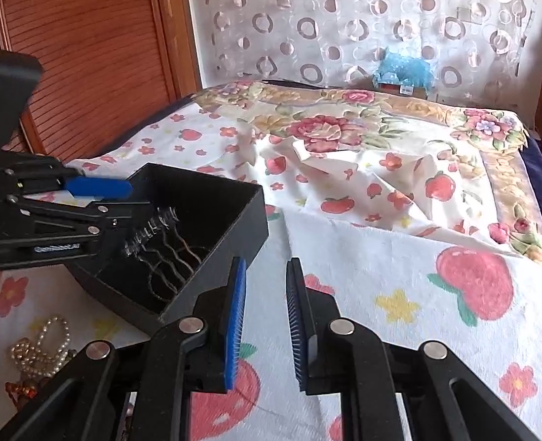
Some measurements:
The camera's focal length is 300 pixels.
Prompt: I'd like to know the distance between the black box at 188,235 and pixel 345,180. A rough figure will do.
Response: roughly 54 cm

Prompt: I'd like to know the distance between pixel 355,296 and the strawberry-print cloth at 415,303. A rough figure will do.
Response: roughly 5 cm

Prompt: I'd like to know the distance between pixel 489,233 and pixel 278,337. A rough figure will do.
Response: roughly 63 cm

